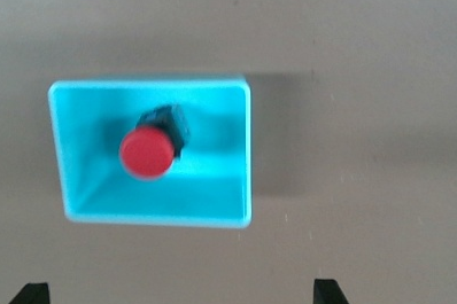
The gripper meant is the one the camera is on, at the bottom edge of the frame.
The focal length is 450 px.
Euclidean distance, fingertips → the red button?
Distance is 15.6 centimetres.
